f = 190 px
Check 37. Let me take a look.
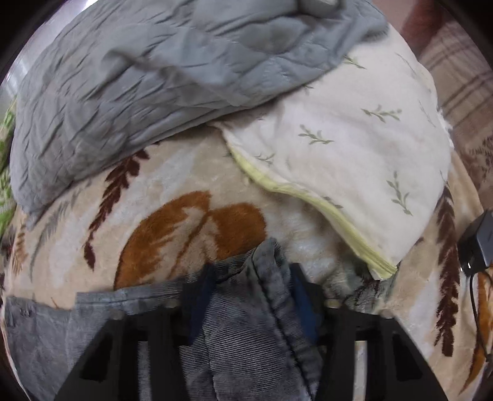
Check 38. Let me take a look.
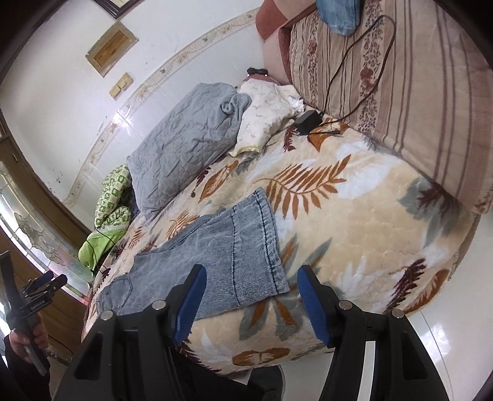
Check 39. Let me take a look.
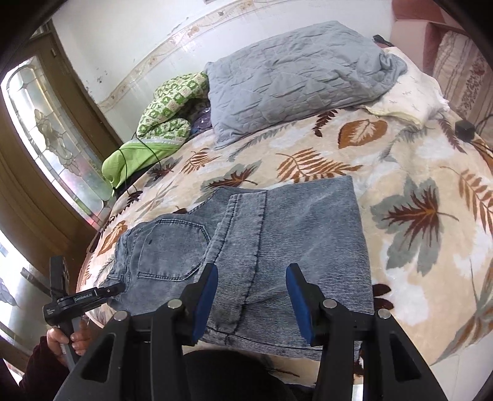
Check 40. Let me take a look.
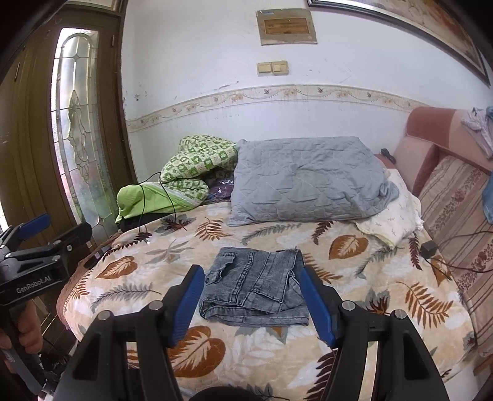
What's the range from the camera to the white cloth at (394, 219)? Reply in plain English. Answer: About 50.0cm.
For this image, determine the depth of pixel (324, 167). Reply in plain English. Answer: Looks like 66.1cm.
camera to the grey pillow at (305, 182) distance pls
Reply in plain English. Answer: Estimated at 65.3cm.
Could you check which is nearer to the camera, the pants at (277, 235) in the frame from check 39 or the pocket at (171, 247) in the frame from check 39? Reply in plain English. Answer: The pants, it seems.
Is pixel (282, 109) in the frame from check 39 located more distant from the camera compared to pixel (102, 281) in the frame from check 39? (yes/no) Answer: Yes.
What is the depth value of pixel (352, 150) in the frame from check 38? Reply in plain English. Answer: 26.6cm.
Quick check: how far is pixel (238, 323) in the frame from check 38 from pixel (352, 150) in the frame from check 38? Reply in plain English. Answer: Straight line: 31.6cm.
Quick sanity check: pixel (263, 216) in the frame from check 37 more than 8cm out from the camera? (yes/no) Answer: Yes.
